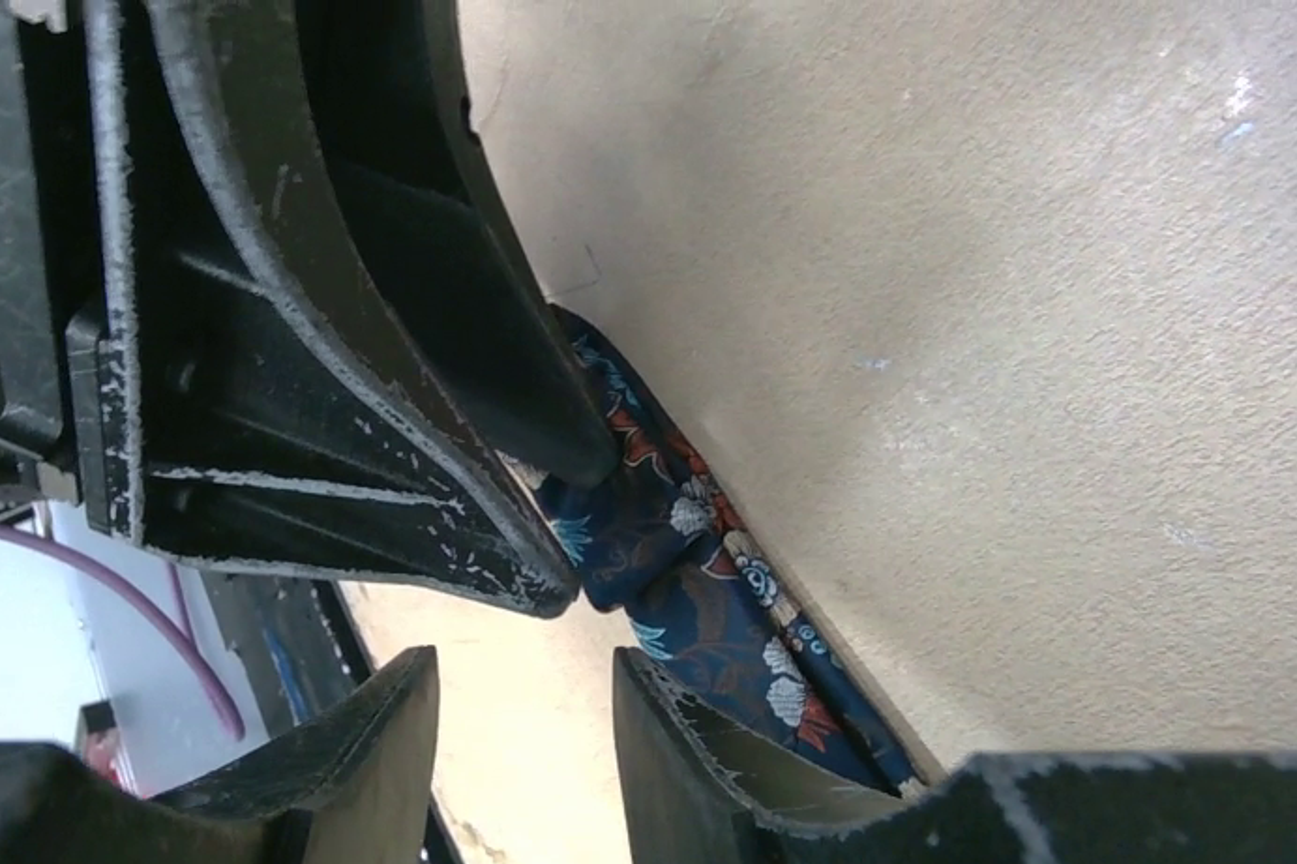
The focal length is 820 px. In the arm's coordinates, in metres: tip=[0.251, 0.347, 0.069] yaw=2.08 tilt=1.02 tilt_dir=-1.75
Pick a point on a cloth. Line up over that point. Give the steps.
Cloth: at (653, 533)
Spot straight below the gripper: (691, 604)
Error right in the image: about -0.011 m
Error up in the image: about 0.014 m
Image right, in the arm's axes = (cos(yaw), sin(yaw)) = (cos(2.08), sin(2.08)) = (-0.487, 0.873)
Image up, in the arm's axes = (-sin(yaw), cos(yaw)) = (-0.873, -0.487)
Move = error right * image right + error up * image up = -0.011 * (-0.487, 0.873) + 0.014 * (-0.873, -0.487) = (-0.007, -0.016) m
Goal = tip + move = (0.251, 0.347) + (-0.007, -0.016) = (0.244, 0.331) m
Distance to move = sqrt((-0.007)^2 + (-0.016)^2) = 0.017 m
Lined up already (within 0.02 m)? 0.017 < 0.02, so yes
